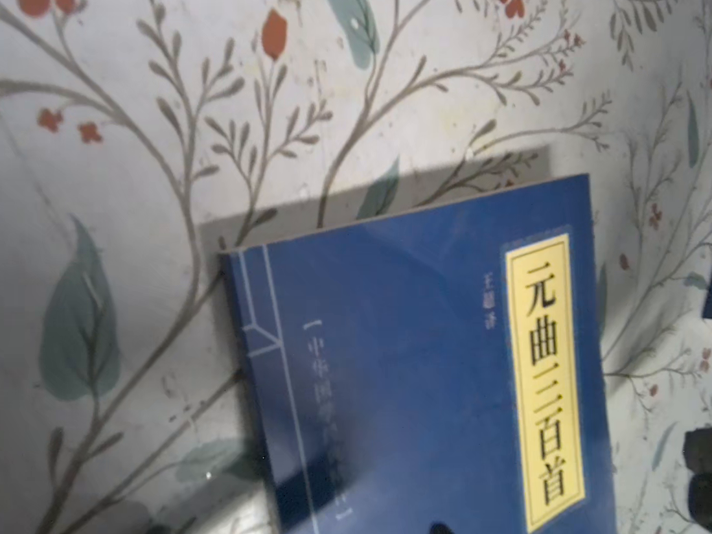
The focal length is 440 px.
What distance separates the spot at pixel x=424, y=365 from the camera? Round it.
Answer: 12 cm
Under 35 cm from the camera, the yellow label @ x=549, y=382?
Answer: Yes
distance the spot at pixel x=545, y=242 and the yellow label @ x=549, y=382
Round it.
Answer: 4 cm
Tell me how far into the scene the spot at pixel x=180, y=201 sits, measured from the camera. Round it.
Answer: 9 cm
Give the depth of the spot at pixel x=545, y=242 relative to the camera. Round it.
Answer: 14 cm
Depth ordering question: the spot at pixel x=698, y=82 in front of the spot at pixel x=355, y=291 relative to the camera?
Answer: No
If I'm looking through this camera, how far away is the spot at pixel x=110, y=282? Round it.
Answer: 8 cm
